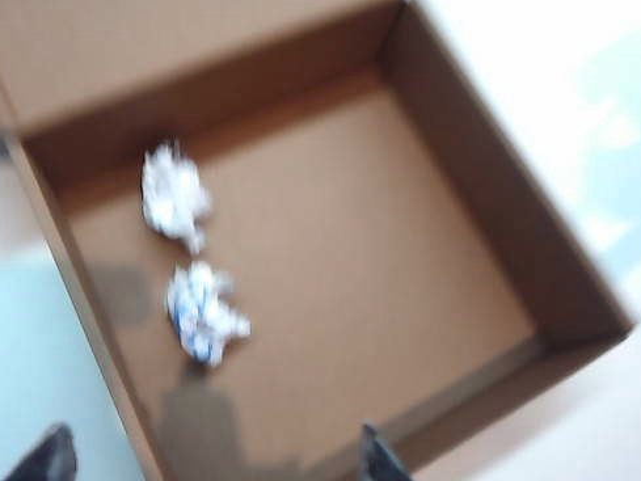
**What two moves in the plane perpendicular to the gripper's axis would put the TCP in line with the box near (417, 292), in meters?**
Right: 0.083 meters / down: 0.111 meters

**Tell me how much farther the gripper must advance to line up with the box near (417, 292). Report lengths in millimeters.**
190 millimeters

